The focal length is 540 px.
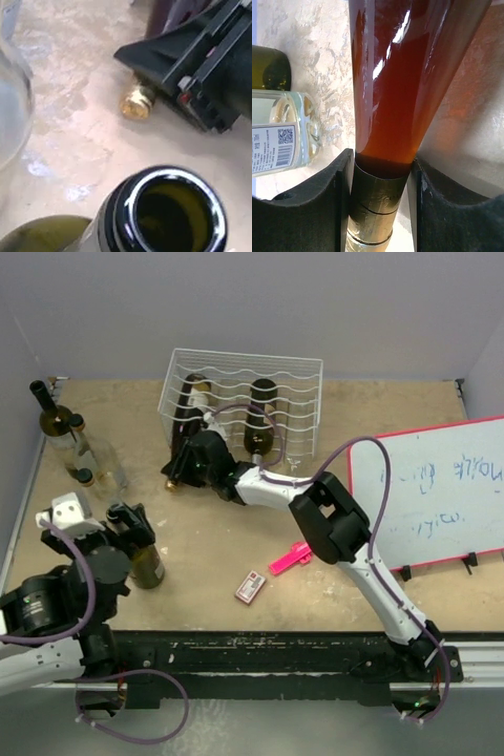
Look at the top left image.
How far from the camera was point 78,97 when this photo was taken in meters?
0.470

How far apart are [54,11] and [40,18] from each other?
0.052 feet

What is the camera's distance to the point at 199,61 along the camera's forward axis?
405 mm

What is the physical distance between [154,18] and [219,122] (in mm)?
117

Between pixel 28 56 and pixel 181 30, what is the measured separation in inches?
5.57

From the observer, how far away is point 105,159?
0.450 meters

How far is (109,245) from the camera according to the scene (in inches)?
4.56

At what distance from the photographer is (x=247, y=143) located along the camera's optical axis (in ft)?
1.647

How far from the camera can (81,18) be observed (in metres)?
0.513

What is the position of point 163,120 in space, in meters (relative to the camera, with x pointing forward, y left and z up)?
(0.486, -0.034, 0.005)

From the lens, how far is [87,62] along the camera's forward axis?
491 mm

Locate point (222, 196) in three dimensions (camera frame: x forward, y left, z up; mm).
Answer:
(467, -84, -61)

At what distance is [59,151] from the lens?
441 mm

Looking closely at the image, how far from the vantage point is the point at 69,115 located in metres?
0.458

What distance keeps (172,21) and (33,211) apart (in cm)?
20.4

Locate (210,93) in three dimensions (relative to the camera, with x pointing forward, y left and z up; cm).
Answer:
(40.4, -6.4, 2.5)
